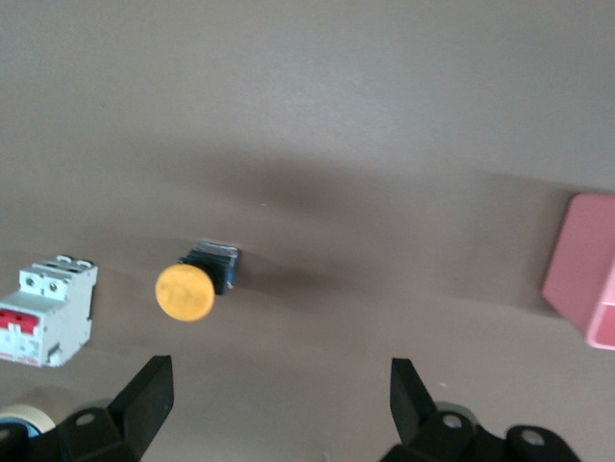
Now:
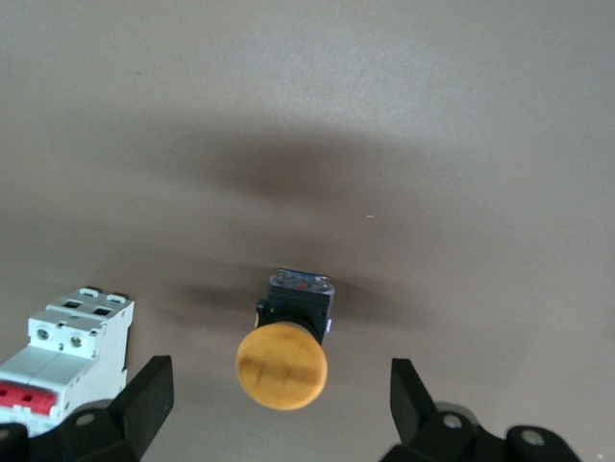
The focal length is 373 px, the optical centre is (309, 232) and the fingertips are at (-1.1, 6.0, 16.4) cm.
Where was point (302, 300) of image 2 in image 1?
[210, 258]
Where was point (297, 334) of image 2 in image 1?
[194, 270]
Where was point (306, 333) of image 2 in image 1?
[200, 270]
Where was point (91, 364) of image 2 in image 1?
[64, 304]
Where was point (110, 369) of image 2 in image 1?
[78, 313]
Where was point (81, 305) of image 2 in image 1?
[57, 266]
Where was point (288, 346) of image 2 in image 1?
[187, 277]
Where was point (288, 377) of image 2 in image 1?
[188, 297]
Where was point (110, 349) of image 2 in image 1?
[78, 298]
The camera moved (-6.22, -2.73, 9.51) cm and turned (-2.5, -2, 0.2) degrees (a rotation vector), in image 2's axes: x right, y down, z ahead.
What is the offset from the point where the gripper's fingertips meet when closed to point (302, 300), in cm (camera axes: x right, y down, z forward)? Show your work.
Match in image 1: (210, 258)
Lens distortion: small
Without the rotation = (210, 258) rotated by (2.5, 2, -0.2) degrees = (224, 242)
Disparity in x = 224 − 302 = -78 px
Pixels from centre = 224 − 309 = -85 px
Depth = (focal length × move right − pixels from centre × move ahead) ÷ disparity = (373 × (-6.22) − (-85) × 9.51) ÷ (-78) = (-2320.06 − (-808.35)) ÷ (-78) = -1511.71 ÷ (-78) = 19.4 cm
Right of the camera = (x − centre x) × depth ÷ focal length = (302 − 309) × 19.4 ÷ 373 = -0.4 cm
Down from the camera = (y − centre y) × depth ÷ focal length = (300 − 232) × 19.4 ÷ 373 = 3.5 cm
Offset = (right, down, depth) − fingertips = (-0.4, 3.5, 19.4) − (-1.1, 6.0, 16.4) = (0.7, -2.5, 3.0) cm
Would closing now pinch that exact spot? no
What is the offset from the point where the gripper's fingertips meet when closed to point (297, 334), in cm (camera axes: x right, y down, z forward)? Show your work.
Match in image 1: (194, 270)
Lens distortion: small
Without the rotation = (194, 270) rotated by (2.5, 2, -0.2) degrees = (209, 254)
Disparity in x = 209 − 297 = -88 px
Pixels from centre = 209 − 309 = -100 px
Depth = (focal length × move right − pixels from centre × move ahead) ÷ disparity = (373 × (-6.22) − (-100) × 9.51) ÷ (-88) = (-2320.06 − (-951)) ÷ (-88) = -1369.06 ÷ (-88) = 15.6 cm
Right of the camera = (x − centre x) × depth ÷ focal length = (297 − 309) × 15.6 ÷ 373 = -0.5 cm
Down from the camera = (y − centre y) × depth ÷ focal length = (334 − 232) × 15.6 ÷ 373 = 4.3 cm
Offset = (right, down, depth) − fingertips = (-0.5, 4.3, 15.6) − (-1.1, 6.0, 16.4) = (0.6, -1.7, -0.8) cm
Would closing now pinch that exact spot? maybe
